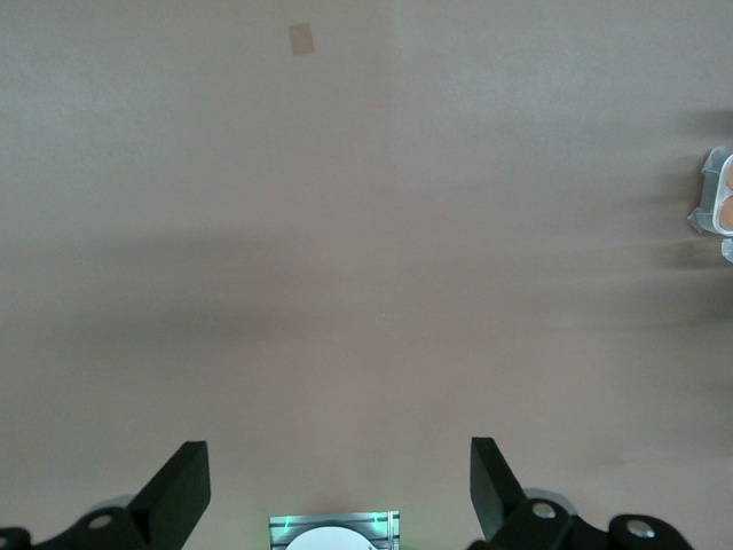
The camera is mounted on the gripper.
Can you tell how far the point at (60, 262) is from the camera?
A) 1040 mm B) 2024 mm C) 3939 mm D) 535 mm
D)
Can you tell how far the point at (135, 135) is from the camera?
A) 497 mm B) 256 mm C) 131 mm
A)
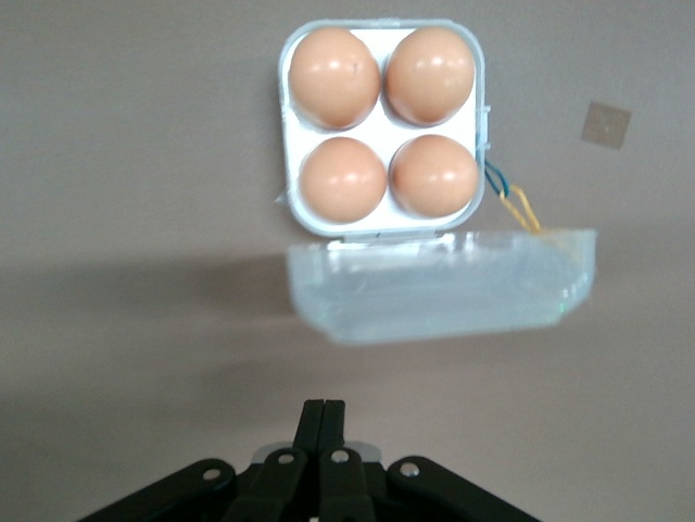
Can you tell how far the point at (143, 79) is from the camera?
A) 218 mm B) 44 mm C) 128 mm D) 75 mm
A)
Can you tell how far the point at (456, 23) is from the camera?
A) 233 mm B) 344 mm C) 158 mm
A)
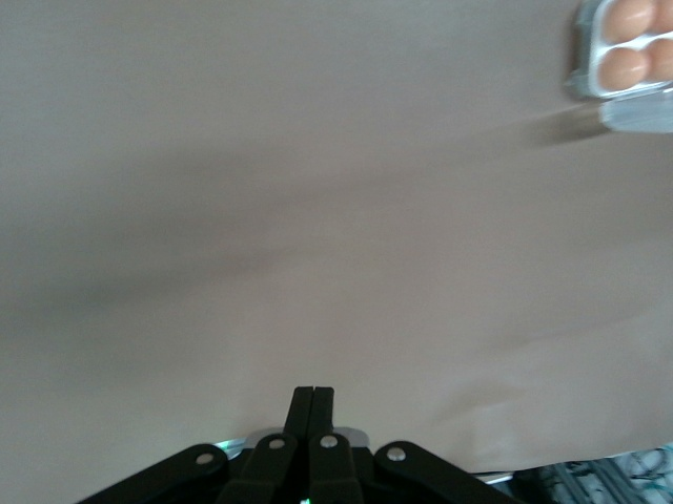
Can you tell how far the point at (567, 291) is from the camera?
A) 1252 mm B) 583 mm C) 272 mm D) 127 mm
B)
Can you tell how far the point at (302, 255) is from the camera?
A) 214 mm B) 329 mm C) 508 mm
C)
